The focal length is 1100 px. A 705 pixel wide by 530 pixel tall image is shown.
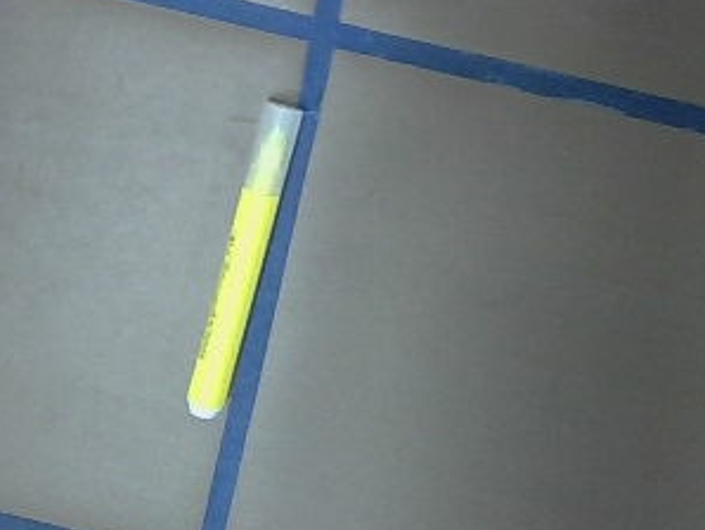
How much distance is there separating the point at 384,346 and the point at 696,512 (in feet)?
0.49

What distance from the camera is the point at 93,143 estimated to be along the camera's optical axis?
438 millimetres

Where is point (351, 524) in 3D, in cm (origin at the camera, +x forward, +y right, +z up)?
(47.8, -0.1, -11.1)

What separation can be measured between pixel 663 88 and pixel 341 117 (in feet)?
0.41

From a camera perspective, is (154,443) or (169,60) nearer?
(169,60)

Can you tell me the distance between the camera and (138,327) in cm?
45.8

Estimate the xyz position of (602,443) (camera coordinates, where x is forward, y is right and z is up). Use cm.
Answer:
(46.6, 10.3, -7.4)

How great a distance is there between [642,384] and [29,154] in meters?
0.27

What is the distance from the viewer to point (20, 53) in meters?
0.43

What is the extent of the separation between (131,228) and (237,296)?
0.174 feet

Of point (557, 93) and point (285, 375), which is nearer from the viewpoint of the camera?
point (557, 93)

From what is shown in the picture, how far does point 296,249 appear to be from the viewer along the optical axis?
448 mm

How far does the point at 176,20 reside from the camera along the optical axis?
0.42m

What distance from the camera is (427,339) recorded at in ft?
1.50

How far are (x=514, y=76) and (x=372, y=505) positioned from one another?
19.0 centimetres

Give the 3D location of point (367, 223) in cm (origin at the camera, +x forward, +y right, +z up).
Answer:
(44.4, 0.6, 1.7)

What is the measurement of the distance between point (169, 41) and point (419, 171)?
0.11 meters

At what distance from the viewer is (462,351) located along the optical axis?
0.46 metres

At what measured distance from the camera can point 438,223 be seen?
44.3 centimetres

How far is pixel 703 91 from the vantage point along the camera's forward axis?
42.8 cm

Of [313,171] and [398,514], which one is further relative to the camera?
[398,514]
